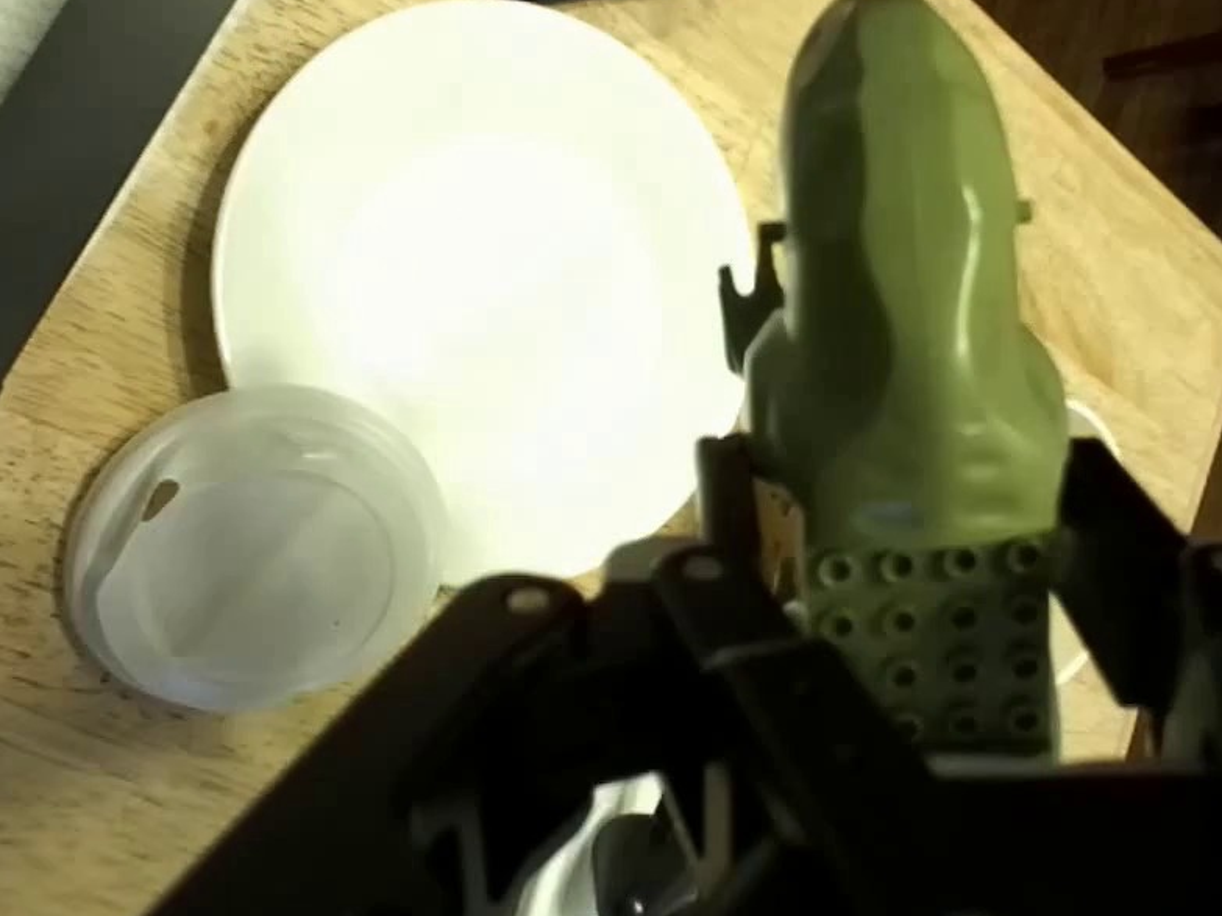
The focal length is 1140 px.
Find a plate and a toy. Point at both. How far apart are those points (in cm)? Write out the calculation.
Plate: at (486, 261), depth ≈ 34.9 cm
Toy: at (899, 278), depth ≈ 14.1 cm
Difference across the image ≈ 9.2 cm
Depth difference = 34.9 − 14.1 = 20.8 cm
Straight-line distance = √(difference across the image² + depth difference²) = √(9.2² + 20.8²) = 22.7 cm
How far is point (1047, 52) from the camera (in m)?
1.741
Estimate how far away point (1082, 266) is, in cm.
50.5
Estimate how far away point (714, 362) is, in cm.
39.0
